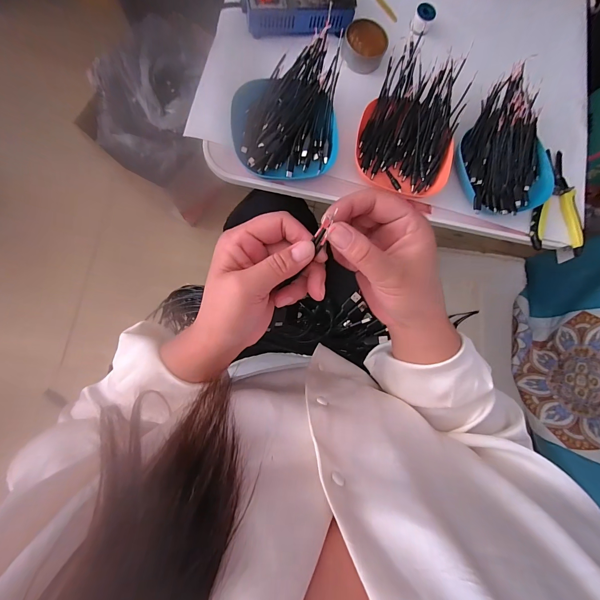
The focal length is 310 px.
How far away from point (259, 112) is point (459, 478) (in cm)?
45.9

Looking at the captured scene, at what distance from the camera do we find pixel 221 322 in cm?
22.0

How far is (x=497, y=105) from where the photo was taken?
1.435 ft

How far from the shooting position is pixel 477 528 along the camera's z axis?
0.636 ft

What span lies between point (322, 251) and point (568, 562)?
24.2cm

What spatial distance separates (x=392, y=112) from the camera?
43.4 cm

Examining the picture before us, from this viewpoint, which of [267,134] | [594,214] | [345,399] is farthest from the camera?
[594,214]

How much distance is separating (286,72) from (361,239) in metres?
0.322

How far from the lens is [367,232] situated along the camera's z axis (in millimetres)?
262

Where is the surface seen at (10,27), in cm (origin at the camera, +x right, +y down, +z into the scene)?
(-96.7, -90.9, 102.8)

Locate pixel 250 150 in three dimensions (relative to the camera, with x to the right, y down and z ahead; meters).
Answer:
(-0.065, -0.200, 0.410)

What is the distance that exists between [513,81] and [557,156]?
145 millimetres

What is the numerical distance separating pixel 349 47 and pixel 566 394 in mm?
838

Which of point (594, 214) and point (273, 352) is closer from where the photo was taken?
point (273, 352)

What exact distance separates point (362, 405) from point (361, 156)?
33.4 cm

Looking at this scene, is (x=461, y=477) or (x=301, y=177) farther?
(x=301, y=177)

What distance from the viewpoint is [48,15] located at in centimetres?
108.9

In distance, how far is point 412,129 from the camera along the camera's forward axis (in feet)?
1.423

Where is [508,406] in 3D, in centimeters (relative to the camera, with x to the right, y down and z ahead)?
(22.5, 11.5, 33.4)

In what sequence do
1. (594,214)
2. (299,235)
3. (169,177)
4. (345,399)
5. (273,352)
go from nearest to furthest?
(299,235), (345,399), (273,352), (169,177), (594,214)

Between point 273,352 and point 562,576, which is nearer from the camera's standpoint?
point 562,576

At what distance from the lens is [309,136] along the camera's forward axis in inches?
16.41

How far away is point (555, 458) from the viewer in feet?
2.208
